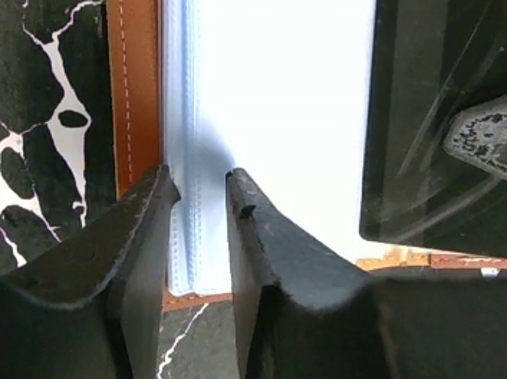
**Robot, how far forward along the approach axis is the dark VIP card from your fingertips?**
3.3 cm.

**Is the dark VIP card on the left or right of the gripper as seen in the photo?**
Right!

